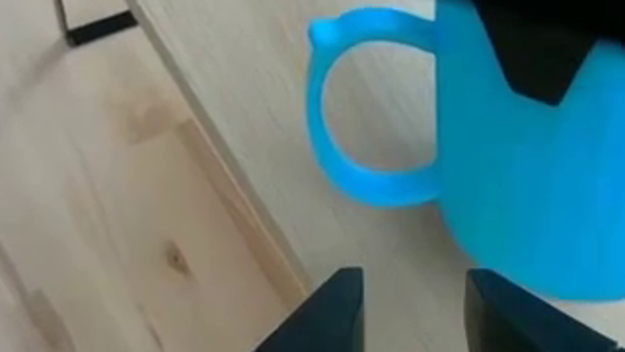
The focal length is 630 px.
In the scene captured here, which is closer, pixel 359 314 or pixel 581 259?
pixel 359 314

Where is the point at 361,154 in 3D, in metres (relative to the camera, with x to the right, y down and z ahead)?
(0.017, -0.007, 0.215)

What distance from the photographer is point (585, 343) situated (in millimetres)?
74

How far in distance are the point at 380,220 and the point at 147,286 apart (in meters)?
0.168

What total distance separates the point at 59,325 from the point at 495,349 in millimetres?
275

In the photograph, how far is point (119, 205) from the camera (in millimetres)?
343

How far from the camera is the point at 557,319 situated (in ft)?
0.266

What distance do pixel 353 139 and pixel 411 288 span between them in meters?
0.054

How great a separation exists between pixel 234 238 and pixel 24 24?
16.9 cm

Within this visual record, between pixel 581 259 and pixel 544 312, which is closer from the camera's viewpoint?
pixel 544 312

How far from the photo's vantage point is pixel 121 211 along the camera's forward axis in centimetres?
34.2

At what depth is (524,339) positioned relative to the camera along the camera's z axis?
7.7 cm

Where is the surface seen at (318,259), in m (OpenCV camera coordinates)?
(0.002, 0.026, 0.200)

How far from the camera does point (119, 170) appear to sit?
1.146 feet

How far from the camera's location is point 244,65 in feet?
0.719

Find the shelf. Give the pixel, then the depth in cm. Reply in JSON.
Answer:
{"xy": [236, 142], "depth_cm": 20.8}

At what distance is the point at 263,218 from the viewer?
0.682 ft

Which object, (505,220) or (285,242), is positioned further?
(285,242)
